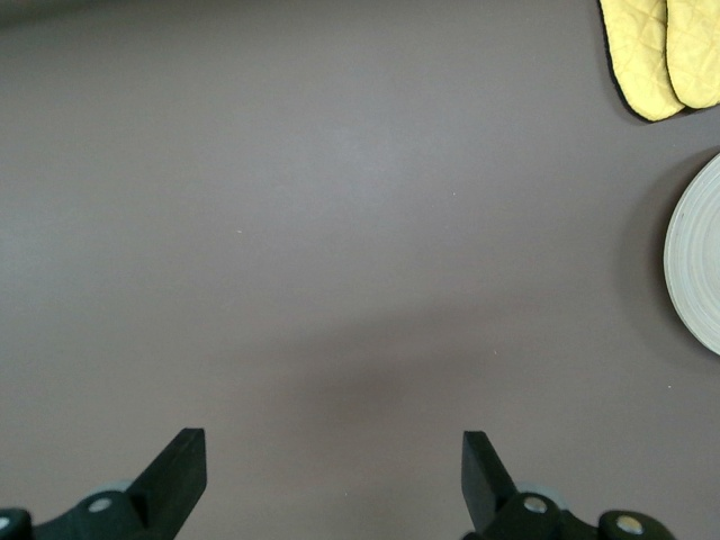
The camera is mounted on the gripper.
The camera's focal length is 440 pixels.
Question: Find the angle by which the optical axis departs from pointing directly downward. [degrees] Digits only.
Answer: 6

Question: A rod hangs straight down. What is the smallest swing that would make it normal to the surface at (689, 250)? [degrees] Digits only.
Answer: 3

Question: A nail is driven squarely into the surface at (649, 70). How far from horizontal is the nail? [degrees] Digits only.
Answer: 85

